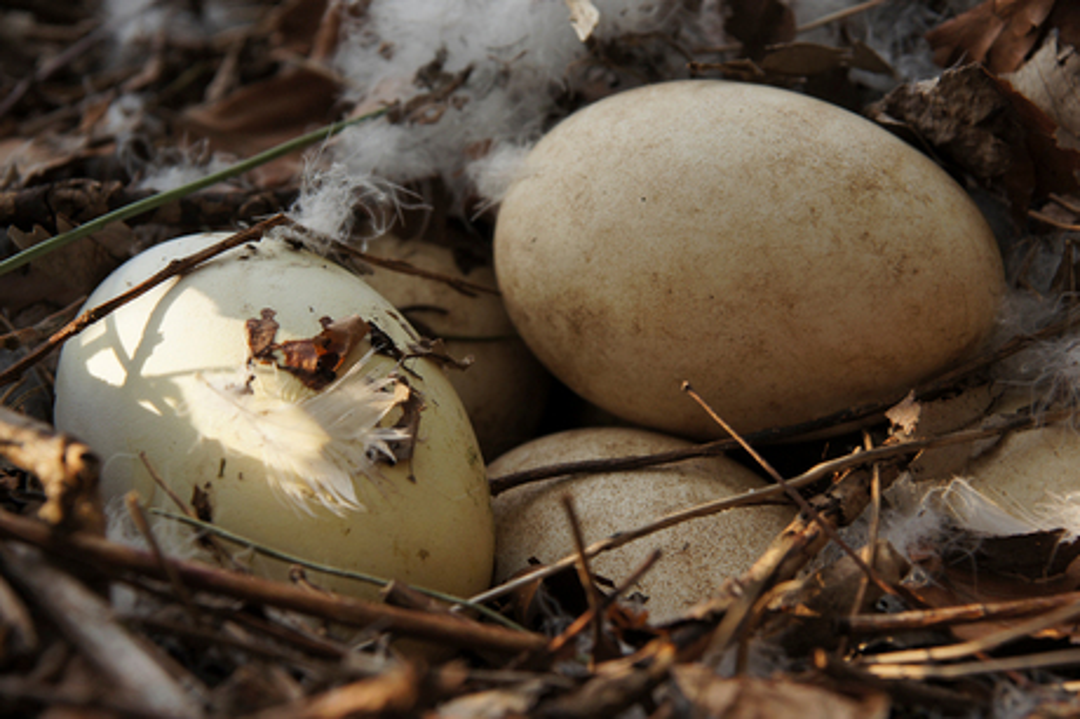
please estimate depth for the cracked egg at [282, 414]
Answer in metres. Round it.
0.17 m

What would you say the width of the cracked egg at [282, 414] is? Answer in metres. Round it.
0.05 m

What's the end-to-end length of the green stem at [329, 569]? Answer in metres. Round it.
0.06 m

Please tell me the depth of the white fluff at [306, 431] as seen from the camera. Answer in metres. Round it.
0.17 m

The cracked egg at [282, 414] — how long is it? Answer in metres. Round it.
0.08 m

